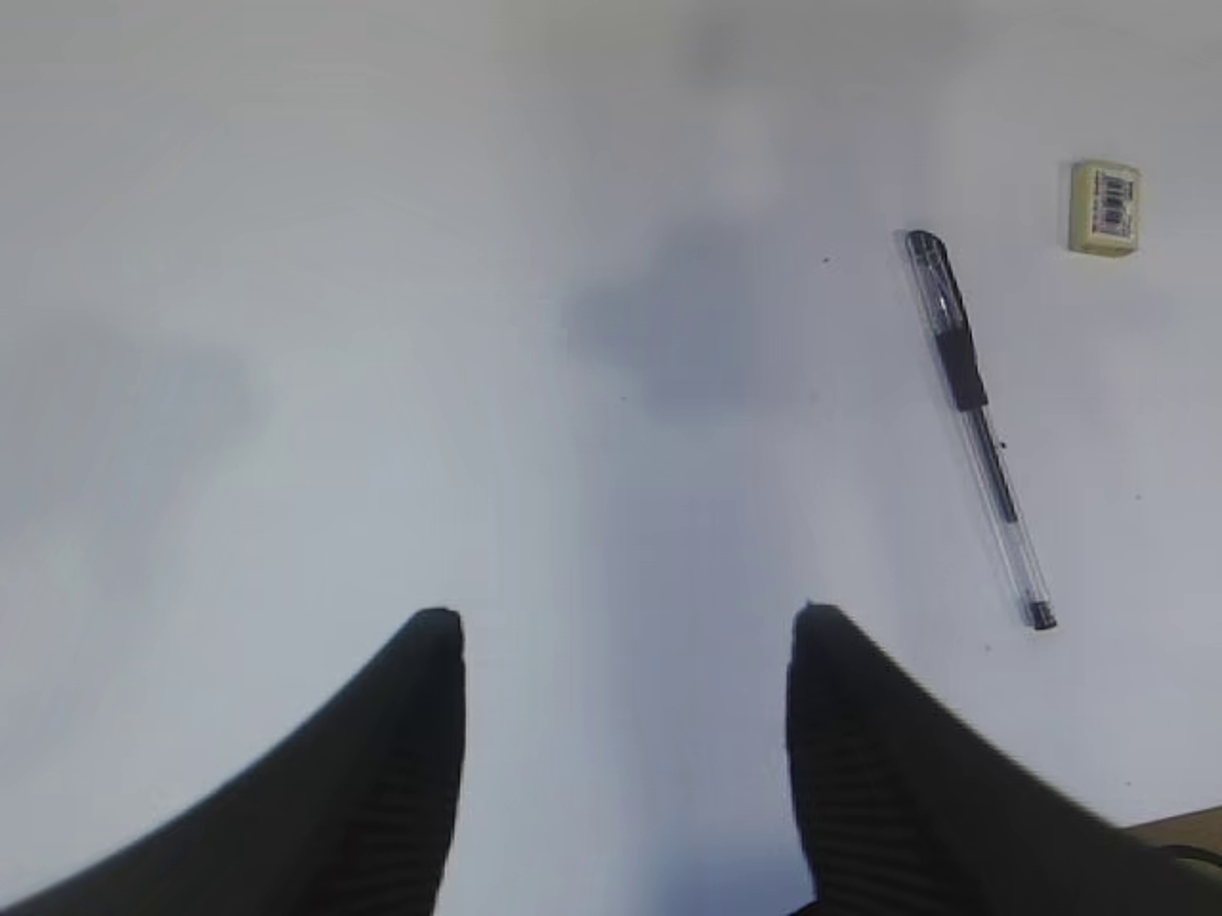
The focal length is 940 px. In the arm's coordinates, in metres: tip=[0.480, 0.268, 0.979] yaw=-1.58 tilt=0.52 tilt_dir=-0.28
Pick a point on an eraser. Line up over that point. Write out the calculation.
Eraser: at (1106, 203)
Spot straight below the gripper: (528, 594)
Offset right in the image ≈ 0.212 m
Offset up in the image ≈ 0.146 m
Image right, in the arm's axes = (cos(yaw), sin(yaw)) = (cos(-1.58), sin(-1.58)) = (-0.009, -1.000)
Image up, in the arm's axes = (-sin(yaw), cos(yaw)) = (1.000, -0.009)
Move = offset right · image right + offset up · image up = 0.212 · (-0.009, -1.000) + 0.146 · (1.000, -0.009) = (0.144, -0.213) m
New position = tip + move = (0.480, 0.268) + (0.144, -0.213) = (0.624, 0.055) m
Length of the move = √(0.144² + (-0.213)²) = 0.257 m
Lined up to begin with (within 0.02 m)? 0.257 ≥ 0.02, so no
